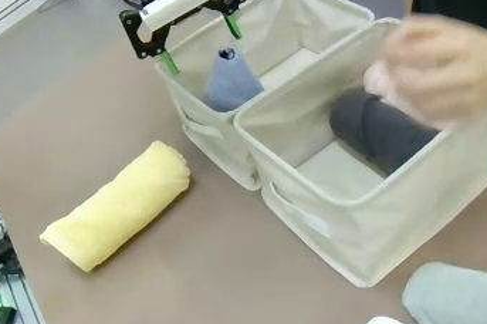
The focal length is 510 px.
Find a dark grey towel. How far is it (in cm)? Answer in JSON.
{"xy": [372, 128], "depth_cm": 61.6}
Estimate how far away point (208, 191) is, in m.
0.753
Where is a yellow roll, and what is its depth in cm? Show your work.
Position in the image: (101, 225)
Opposite edges: (63, 254), (183, 159)
Size in pixels = √((183 − 63)² + (254 − 159)²) = 153 px
Real size ≈ 21.7 cm
Depth = focal length × real size ÷ size in pixels = 510 × 21.7 ÷ 153 = 72.3 cm
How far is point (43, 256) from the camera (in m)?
0.799
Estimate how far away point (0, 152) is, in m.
1.040
